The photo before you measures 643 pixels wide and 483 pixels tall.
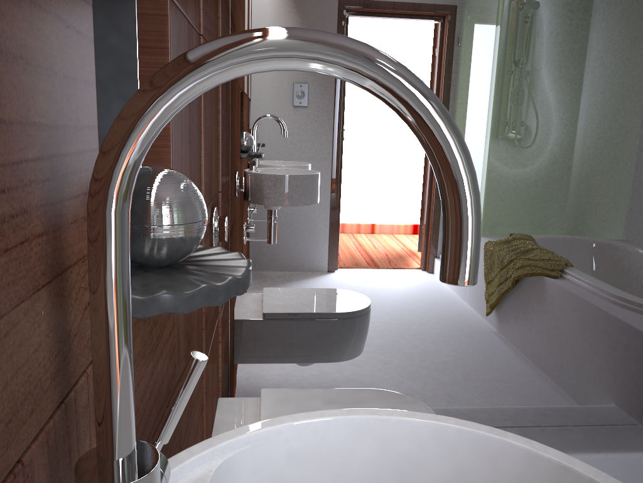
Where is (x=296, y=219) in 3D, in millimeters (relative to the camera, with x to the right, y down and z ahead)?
(-77, -68, 1693)

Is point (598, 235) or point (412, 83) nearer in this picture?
point (412, 83)

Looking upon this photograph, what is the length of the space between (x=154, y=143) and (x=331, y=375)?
1256mm

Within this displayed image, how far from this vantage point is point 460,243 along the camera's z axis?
27cm

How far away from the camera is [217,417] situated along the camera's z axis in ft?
4.49

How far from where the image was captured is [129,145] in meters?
0.25

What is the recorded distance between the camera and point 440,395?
6.12ft

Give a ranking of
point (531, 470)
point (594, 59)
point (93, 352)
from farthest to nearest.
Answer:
point (594, 59)
point (531, 470)
point (93, 352)

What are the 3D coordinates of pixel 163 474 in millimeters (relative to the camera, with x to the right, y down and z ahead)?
(-94, 139, 332)

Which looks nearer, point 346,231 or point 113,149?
point 113,149

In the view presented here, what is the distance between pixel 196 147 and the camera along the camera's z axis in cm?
97

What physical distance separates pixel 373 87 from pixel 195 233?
13.3 inches

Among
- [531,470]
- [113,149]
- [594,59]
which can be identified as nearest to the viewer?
[113,149]

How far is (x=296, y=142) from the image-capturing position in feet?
5.40

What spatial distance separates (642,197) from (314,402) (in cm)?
124

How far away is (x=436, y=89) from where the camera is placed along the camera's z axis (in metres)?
1.65

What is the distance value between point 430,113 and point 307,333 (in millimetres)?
1562

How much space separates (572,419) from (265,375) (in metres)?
1.08

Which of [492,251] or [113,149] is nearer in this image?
[113,149]

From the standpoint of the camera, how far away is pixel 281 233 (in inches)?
66.8

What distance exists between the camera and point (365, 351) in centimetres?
180

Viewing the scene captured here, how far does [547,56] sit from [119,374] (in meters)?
1.71

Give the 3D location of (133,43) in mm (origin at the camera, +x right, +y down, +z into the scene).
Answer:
(-233, -245, 689)
